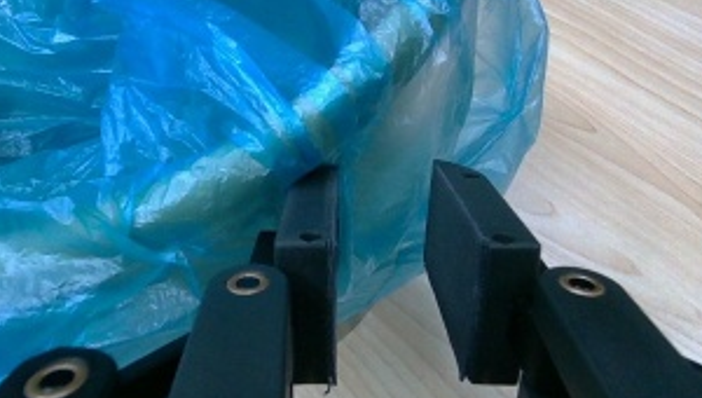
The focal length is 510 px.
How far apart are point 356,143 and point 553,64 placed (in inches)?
11.17

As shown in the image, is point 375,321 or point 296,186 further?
point 375,321

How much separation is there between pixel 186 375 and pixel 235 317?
0.034 feet

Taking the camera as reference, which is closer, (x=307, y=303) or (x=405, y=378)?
(x=307, y=303)

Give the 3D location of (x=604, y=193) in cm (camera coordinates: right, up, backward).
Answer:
(14.3, 0.4, -29.2)

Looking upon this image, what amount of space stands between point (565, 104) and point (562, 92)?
10mm

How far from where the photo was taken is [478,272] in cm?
7.6

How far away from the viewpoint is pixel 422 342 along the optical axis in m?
0.26

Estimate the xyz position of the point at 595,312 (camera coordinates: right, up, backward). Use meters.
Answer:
(0.031, -0.014, -0.066)

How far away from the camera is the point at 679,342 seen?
0.816 ft

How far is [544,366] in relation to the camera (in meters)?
0.07

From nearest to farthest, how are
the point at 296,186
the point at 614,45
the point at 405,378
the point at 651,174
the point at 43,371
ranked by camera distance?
the point at 43,371 < the point at 296,186 < the point at 405,378 < the point at 651,174 < the point at 614,45

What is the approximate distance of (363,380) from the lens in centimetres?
25.1

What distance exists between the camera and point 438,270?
0.10 m

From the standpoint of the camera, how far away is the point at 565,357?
63 mm

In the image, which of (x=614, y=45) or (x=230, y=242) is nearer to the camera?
(x=230, y=242)

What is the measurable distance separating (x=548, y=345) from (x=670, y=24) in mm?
371

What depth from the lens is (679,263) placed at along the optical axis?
0.27 m

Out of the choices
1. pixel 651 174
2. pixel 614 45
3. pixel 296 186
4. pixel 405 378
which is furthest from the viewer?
pixel 614 45

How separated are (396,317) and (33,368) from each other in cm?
22.0

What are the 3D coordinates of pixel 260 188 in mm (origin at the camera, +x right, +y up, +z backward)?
(-17, 2, -95)

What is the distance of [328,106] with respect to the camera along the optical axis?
95 millimetres

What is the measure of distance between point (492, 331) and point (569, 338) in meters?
0.02
